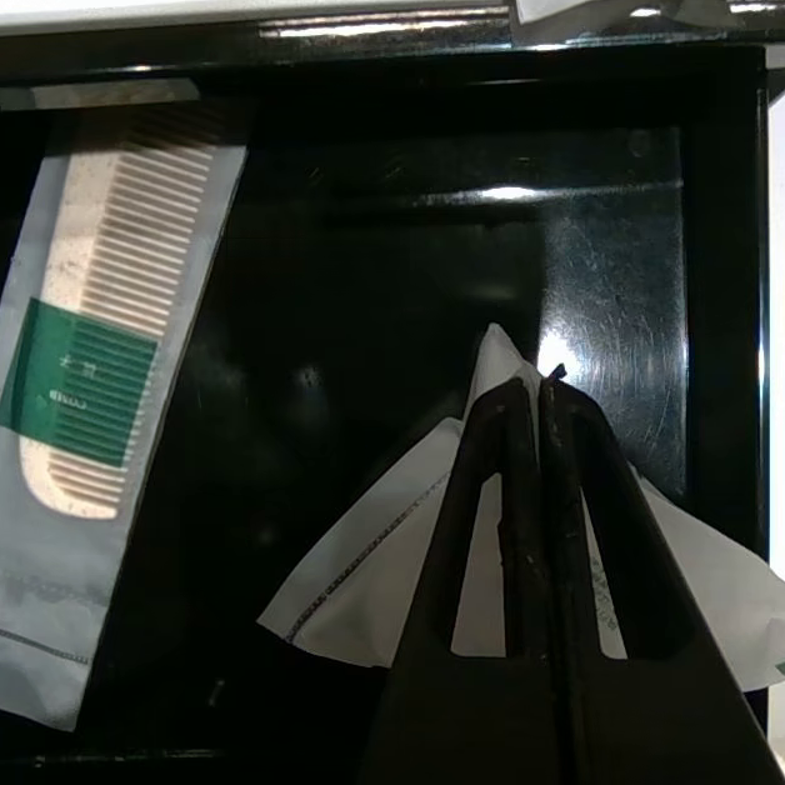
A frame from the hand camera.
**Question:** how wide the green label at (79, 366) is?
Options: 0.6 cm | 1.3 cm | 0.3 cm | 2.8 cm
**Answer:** 2.8 cm

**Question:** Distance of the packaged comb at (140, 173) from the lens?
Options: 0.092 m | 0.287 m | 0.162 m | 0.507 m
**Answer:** 0.162 m

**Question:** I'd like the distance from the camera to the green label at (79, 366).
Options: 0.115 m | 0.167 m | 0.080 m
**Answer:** 0.167 m

